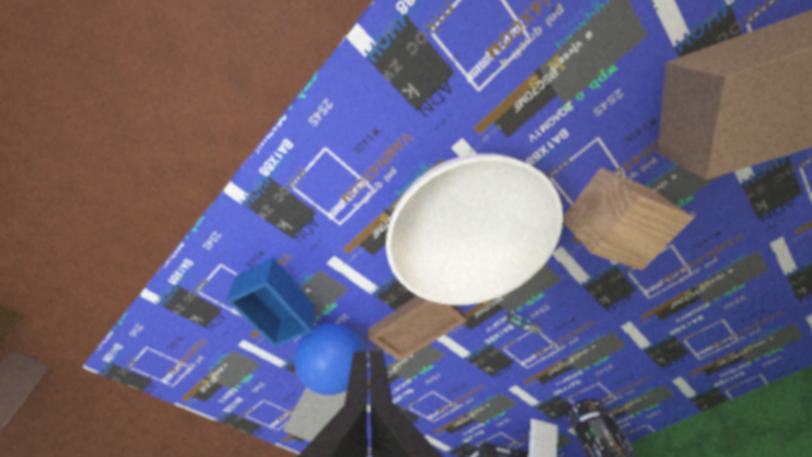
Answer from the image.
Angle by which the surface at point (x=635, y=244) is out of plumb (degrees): 90
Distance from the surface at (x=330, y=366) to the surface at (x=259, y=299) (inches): 3.9
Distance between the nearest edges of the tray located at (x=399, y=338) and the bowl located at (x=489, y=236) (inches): 1.0
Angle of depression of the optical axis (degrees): 58
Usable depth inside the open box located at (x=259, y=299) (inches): 1.3
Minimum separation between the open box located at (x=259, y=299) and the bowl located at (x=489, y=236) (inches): 4.1
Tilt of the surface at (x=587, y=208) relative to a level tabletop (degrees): 90
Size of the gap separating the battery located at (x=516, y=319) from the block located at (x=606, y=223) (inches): 4.5
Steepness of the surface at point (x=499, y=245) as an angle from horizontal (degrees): 43
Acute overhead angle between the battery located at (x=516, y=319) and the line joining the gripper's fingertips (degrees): 30
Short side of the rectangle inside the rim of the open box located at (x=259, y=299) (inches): 1.5
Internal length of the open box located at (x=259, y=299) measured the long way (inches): 2.6
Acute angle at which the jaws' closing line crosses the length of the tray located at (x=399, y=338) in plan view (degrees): 42
